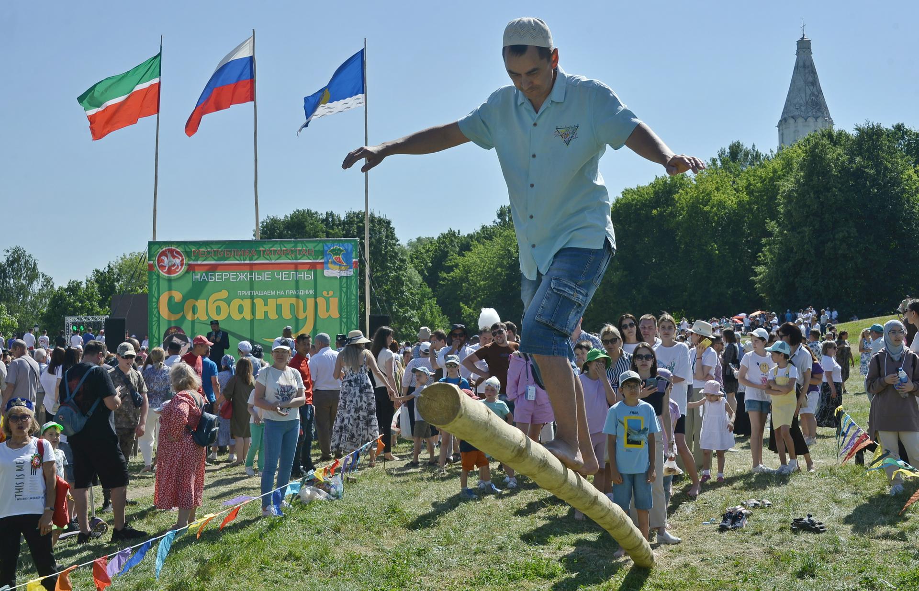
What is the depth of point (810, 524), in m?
8.836
